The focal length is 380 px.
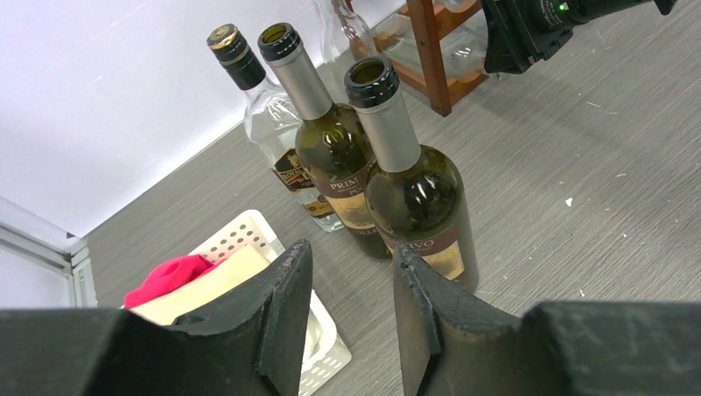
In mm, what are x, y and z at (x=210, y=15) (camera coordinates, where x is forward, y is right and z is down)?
(609, -224, -293)

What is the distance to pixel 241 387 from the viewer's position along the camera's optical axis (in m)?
0.062

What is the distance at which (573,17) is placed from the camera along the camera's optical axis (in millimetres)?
346

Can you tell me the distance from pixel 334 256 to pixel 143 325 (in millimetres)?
452

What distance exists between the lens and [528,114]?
505 millimetres

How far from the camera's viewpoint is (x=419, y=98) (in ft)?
1.948

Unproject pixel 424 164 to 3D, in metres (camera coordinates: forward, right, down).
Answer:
(0.247, 0.048, -0.022)

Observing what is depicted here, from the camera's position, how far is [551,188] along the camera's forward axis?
0.437 m

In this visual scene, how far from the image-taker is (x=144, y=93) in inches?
24.69

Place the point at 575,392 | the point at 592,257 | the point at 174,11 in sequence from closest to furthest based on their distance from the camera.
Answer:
the point at 575,392, the point at 592,257, the point at 174,11

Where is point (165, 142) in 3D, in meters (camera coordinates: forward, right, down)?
(0.691, -0.335, -0.102)

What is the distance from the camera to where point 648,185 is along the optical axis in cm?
40.1

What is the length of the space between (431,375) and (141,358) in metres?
0.052

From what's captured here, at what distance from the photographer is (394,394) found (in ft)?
1.229

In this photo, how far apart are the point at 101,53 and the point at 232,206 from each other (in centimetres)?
29.5

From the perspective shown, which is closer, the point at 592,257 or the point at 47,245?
the point at 592,257

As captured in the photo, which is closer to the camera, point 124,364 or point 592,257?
point 124,364

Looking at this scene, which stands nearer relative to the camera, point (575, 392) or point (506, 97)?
point (575, 392)

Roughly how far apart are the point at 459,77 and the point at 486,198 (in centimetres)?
19.0

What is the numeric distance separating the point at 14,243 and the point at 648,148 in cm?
92.6

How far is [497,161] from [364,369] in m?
0.300

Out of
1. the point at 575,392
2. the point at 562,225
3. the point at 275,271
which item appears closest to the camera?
the point at 575,392

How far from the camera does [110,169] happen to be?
2.193 feet
